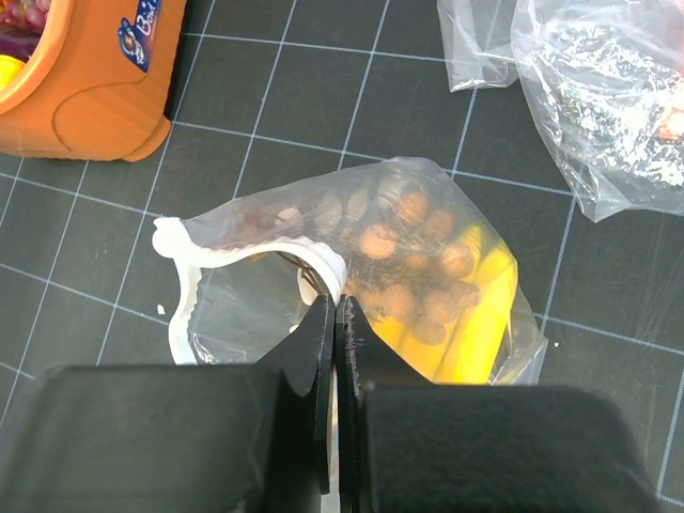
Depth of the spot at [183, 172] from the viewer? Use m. Roughly 0.461 m.
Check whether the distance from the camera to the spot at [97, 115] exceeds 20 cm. yep
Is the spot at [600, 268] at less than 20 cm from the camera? nope
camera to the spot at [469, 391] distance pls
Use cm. That's 3.3 cm.
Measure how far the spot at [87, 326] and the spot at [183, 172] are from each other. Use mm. About 204 mm, straight-line.
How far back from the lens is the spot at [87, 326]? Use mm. Approximately 465 mm.
